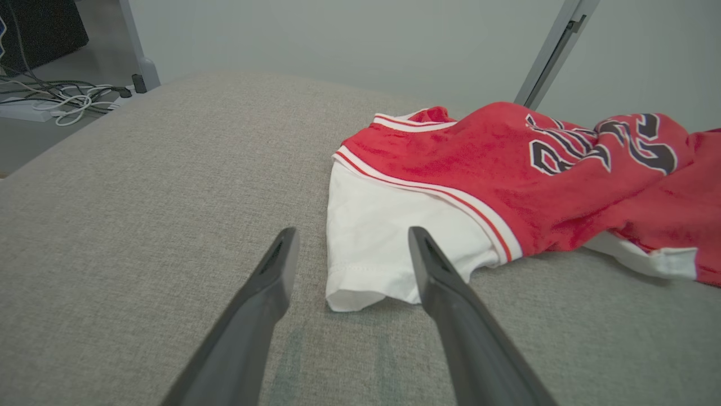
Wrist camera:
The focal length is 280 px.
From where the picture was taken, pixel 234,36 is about 66.0cm away.
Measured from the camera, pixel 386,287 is 14.0cm away.
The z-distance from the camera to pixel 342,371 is 13.7cm.
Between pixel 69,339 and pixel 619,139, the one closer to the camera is pixel 69,339.
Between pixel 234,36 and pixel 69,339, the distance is 74.5cm.
